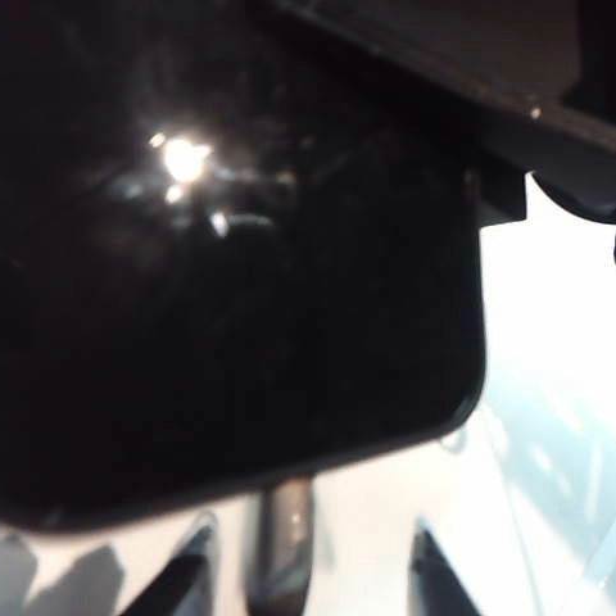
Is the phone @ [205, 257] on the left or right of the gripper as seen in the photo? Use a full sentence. In this image, the phone @ [205, 257] sits on the gripper's left.
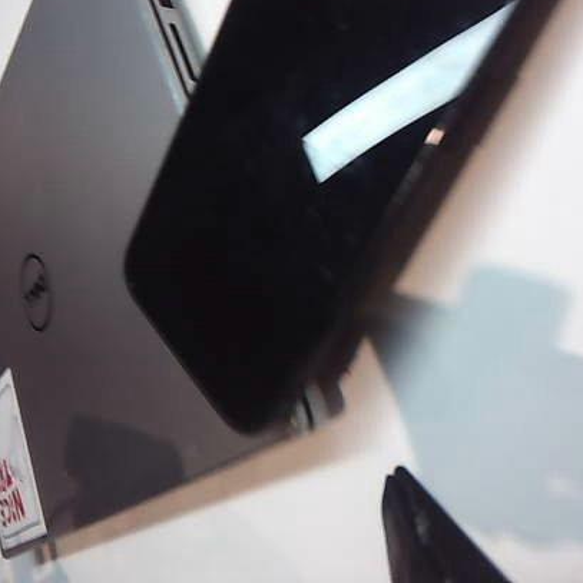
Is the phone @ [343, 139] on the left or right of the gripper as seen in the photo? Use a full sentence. In this image, the phone @ [343, 139] sits on the gripper's right.
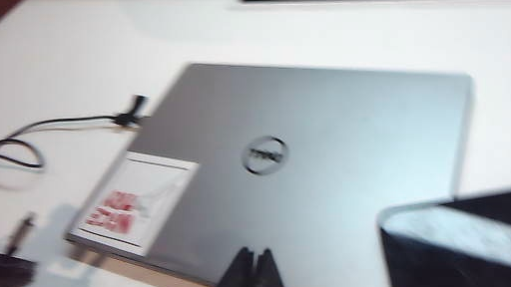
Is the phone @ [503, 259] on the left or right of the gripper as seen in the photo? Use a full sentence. In this image, the phone @ [503, 259] sits on the gripper's right.
